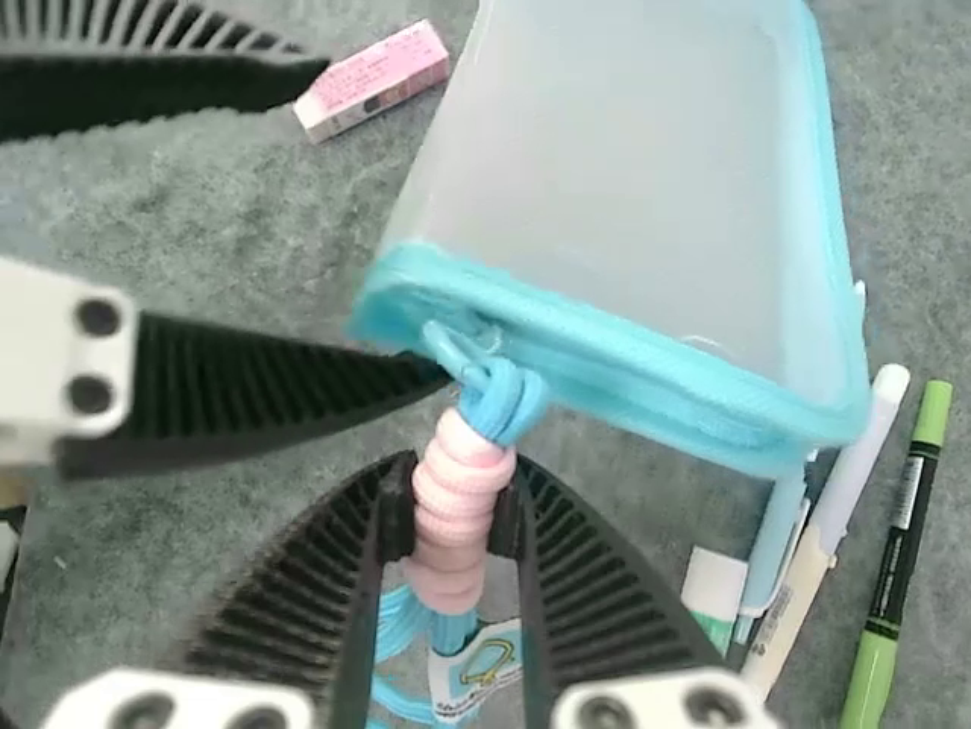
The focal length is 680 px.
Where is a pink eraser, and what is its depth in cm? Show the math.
Location: (373, 75)
Opposite edges: (298, 118), (443, 45)
Apparent size = sqrt((443 - 298)**2 + (118 - 45)**2) = 162 px
Physical size ~ 6.1 cm
Depth = focal length * physical size / apparent size = 680 * 6.1 / 162 = 25.6 cm
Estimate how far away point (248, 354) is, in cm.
12.1
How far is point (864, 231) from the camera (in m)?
0.273
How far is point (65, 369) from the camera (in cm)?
9.4
